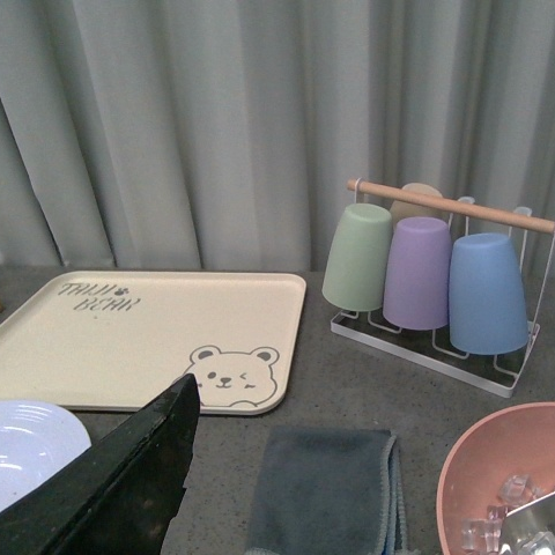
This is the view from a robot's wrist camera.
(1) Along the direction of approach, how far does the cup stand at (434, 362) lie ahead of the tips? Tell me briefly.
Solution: The cup stand: 335 mm.
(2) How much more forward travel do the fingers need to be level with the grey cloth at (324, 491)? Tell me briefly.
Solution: Looks like 168 mm.
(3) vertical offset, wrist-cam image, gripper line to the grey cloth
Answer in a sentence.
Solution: Nudge it 273 mm down.
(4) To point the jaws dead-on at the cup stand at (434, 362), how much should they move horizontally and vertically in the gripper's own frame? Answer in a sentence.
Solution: Move the gripper 97 mm right and 273 mm down.
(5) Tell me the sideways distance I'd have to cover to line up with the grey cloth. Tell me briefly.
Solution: Should be 23 mm left.
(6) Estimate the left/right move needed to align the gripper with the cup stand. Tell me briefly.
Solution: Roughly 97 mm right.
